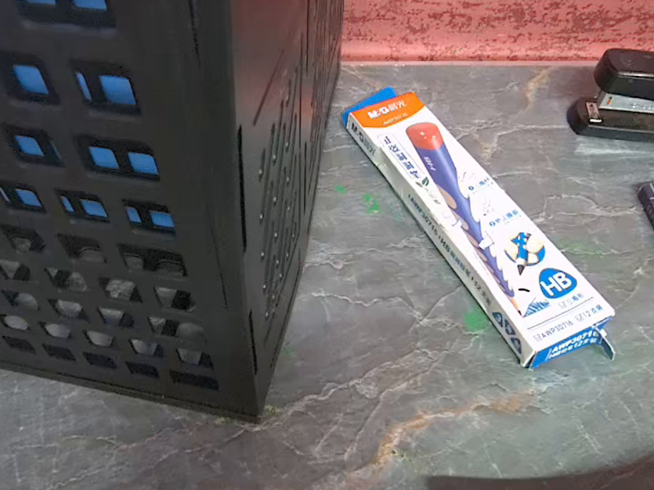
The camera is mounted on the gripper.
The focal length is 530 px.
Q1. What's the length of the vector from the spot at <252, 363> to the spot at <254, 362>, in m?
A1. Straight line: 0.003 m.

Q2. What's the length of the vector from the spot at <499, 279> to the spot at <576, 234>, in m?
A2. Straight line: 0.070 m.

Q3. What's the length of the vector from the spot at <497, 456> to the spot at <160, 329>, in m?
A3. Straight line: 0.157 m.

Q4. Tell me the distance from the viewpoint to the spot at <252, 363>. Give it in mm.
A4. Approximately 203 mm.

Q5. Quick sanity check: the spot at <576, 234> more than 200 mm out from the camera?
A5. Yep

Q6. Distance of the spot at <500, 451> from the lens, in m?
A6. 0.246 m, roughly.

